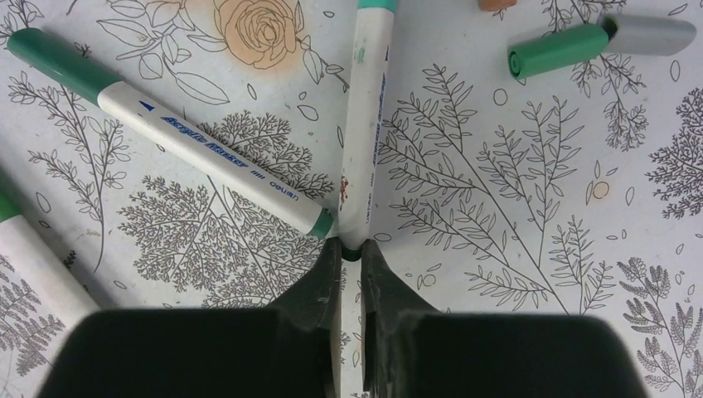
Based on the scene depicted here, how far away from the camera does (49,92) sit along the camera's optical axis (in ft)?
0.42

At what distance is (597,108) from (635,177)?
0.122ft

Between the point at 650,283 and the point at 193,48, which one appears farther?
the point at 650,283

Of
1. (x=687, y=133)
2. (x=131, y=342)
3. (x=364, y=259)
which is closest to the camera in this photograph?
(x=131, y=342)

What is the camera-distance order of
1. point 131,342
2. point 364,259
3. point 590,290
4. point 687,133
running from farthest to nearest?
1. point 590,290
2. point 687,133
3. point 364,259
4. point 131,342

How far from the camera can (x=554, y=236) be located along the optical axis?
15.8 cm

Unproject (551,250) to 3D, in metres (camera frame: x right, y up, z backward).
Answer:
(0.088, -0.021, -0.160)

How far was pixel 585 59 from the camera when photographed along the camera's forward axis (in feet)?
0.42

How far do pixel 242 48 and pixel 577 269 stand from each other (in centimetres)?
17.1

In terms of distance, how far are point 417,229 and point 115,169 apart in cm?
12.3

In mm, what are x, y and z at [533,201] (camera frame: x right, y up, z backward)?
(76, 1, -152)

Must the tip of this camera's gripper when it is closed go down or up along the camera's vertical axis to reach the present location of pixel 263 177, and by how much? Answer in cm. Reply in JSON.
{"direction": "up", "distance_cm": 2.8}

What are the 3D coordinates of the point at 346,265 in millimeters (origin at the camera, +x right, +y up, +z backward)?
(-2, -19, -110)

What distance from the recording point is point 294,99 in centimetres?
13.5

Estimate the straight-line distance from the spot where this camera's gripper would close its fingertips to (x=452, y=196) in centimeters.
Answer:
4.6

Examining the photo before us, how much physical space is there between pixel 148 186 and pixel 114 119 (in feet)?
0.09

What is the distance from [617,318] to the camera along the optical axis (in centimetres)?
17.3

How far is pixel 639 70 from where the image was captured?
138 mm

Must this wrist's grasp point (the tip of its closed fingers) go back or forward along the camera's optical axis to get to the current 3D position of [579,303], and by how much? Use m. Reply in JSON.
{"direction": "forward", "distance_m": 0.020}

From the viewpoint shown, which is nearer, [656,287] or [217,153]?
[217,153]

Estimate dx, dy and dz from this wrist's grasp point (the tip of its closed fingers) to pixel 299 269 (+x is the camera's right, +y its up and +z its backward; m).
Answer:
(-0.023, -0.010, -0.006)

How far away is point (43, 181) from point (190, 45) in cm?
8.0

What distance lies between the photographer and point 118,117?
0.407ft

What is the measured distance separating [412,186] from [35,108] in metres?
0.14

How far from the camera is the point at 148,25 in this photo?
0.12m

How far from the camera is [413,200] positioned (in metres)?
0.15
